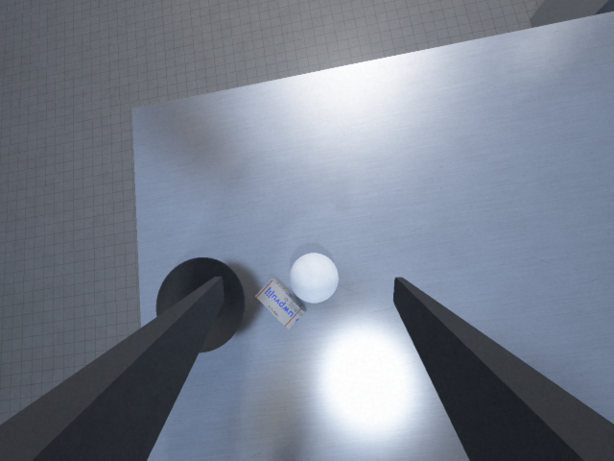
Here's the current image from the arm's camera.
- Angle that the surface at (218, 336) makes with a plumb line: 39°
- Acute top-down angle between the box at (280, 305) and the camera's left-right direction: 43°
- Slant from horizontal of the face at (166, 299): 57°
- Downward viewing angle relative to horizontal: 79°
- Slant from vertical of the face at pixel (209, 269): 41°
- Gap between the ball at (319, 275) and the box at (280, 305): 0.4 inches
